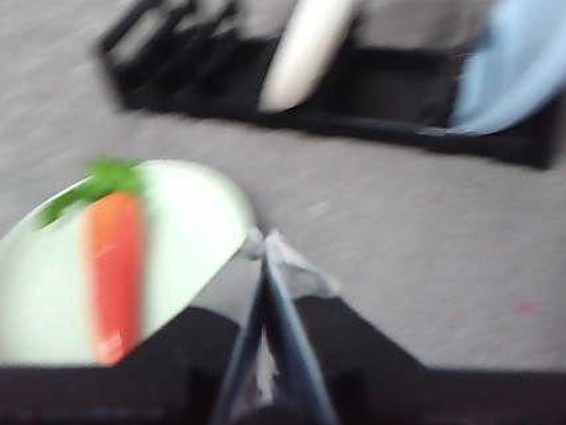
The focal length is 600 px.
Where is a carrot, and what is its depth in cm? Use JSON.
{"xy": [112, 242], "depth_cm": 42.9}
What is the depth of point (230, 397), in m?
0.09
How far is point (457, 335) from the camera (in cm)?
37.2
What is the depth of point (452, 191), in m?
0.45
